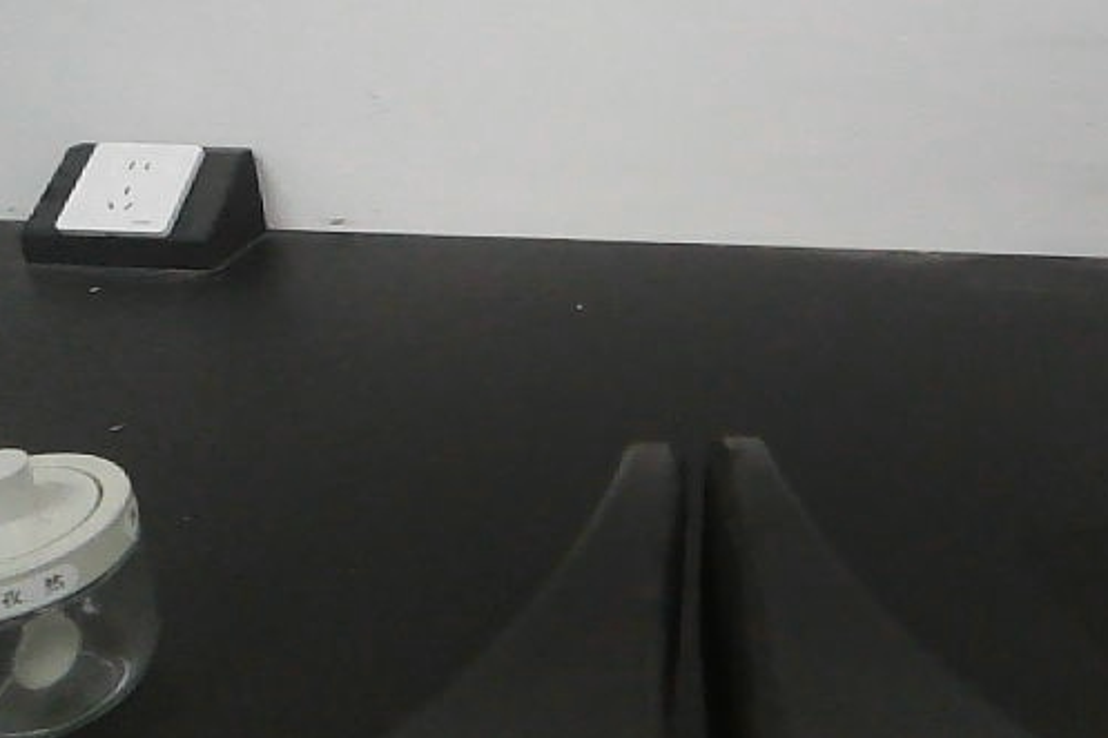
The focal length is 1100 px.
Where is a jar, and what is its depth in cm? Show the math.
Location: (45, 596)
Opposite edges: (69, 453), (69, 734)
Size in pixels = 734 - 453 = 281 px
Physical size ≈ 10.2 cm
Depth = focal length · physical size / size in pixels = 1100 · 10.2 / 281 = 39.9 cm
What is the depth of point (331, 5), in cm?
82.8
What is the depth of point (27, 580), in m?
0.380
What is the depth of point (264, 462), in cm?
58.5
